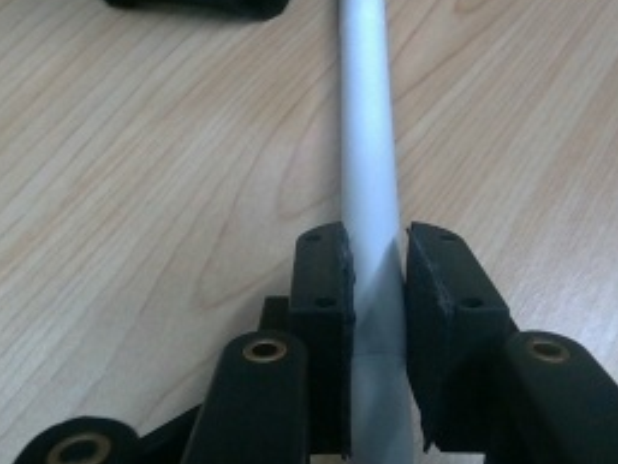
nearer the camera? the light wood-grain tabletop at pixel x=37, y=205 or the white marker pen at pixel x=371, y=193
The white marker pen.
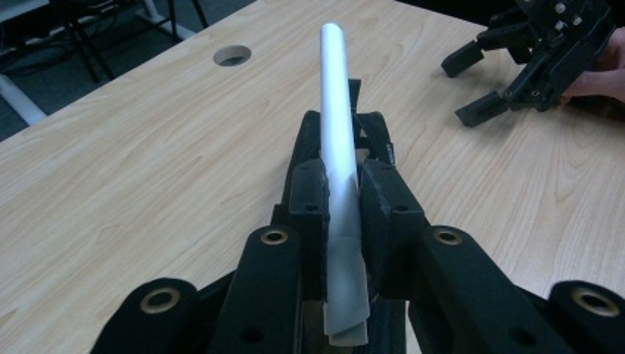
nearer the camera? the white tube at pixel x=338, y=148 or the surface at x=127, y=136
The white tube at pixel x=338, y=148.
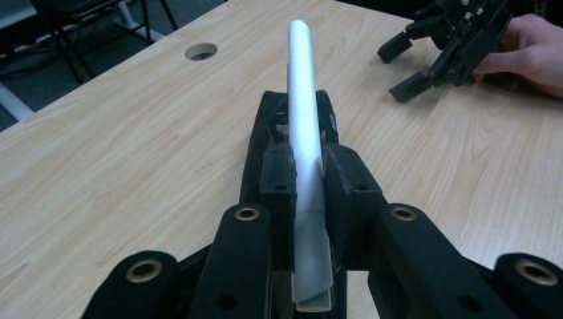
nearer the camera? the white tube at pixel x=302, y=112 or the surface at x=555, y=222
The white tube at pixel x=302, y=112.
